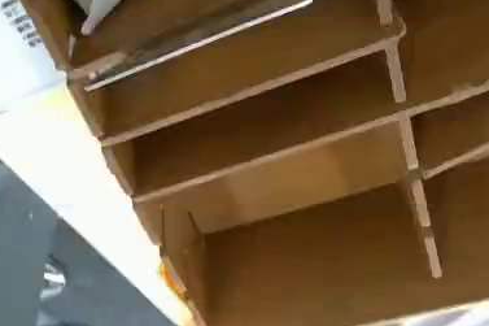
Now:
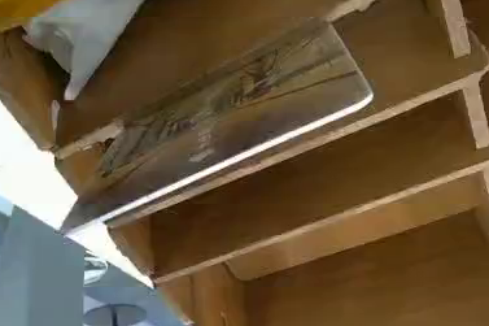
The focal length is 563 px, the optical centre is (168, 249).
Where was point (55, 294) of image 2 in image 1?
[11, 301]
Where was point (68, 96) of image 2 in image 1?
[83, 31]
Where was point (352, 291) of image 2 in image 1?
[296, 244]
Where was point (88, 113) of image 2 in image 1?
[98, 47]
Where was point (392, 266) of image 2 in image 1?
[330, 225]
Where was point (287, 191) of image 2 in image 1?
[249, 132]
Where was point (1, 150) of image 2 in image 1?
[8, 94]
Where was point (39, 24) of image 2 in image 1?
out of view
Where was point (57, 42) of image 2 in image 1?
out of view
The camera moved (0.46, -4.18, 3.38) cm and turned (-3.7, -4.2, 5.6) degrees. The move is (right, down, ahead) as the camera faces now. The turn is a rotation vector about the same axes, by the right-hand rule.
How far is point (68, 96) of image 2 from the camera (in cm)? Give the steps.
In image 1: (83, 31)
Lens distortion: small
Corrected for the turn = (83, 31) rotated by (3.7, 4.2, -5.6) degrees = (100, -2)
Disparity in y = -2 - 96 = -98 px
Pixels from centre = -2 - 249 = -251 px
Depth = (focal length · move down - pixels from centre · move ahead) / disparity = (563 · (-4.18) - (-251) · 3.38) / (-98) = (-2353.34 - (-848.38)) / (-98) = -1504.96 / (-98) = 15.4 cm
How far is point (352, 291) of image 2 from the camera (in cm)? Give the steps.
In image 1: (296, 244)
Lens distortion: small
Corrected for the turn = (296, 244) rotated by (3.7, 4.2, -5.6) degrees = (338, 192)
Disparity in y = 192 - 291 = -99 px
Pixels from centre = 192 - 249 = -57 px
Depth = (focal length · move down - pixels from centre · move ahead) / disparity = (563 · (-4.18) - (-57) · 3.38) / (-99) = (-2353.34 - (-192.66)) / (-99) = -2160.68 / (-99) = 21.8 cm
